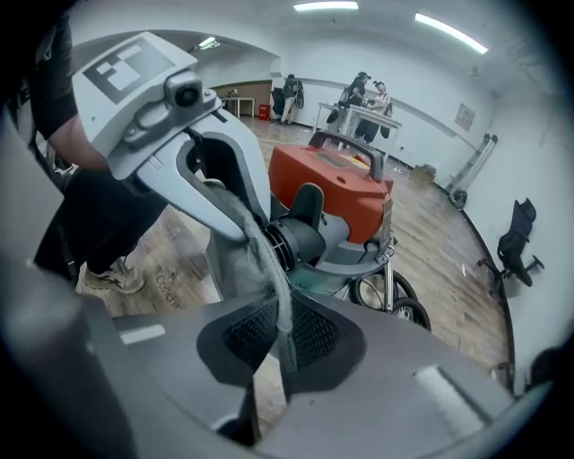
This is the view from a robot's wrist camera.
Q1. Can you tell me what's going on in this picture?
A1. A gripper holds a soft grey item beside an orange-red wheeled machine in a white-walled room, with a person close by on the left and others in the background.

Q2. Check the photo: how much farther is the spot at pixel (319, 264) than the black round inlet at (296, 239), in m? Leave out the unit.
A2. 0.057

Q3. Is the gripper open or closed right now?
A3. Mostly closed, around something grey

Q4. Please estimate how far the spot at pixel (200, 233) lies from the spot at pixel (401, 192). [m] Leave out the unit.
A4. 1.970

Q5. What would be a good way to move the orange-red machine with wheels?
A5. Hold it by the handle on top and let it roll on its wheels.

